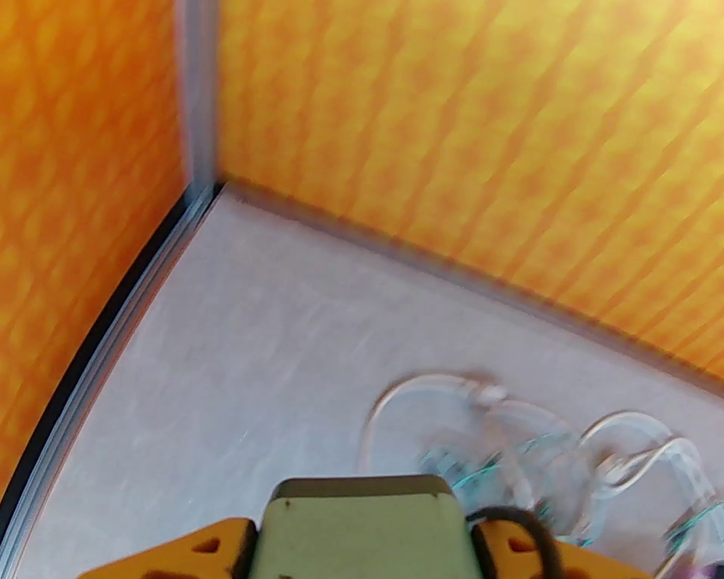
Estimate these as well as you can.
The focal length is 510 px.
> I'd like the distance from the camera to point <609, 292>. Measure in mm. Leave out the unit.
621
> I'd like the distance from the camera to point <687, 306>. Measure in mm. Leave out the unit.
584
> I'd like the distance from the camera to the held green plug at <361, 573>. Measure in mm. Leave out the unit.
72
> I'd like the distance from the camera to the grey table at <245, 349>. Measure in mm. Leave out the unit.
558
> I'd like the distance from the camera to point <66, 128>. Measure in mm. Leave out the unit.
359
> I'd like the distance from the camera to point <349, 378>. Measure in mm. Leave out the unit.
564
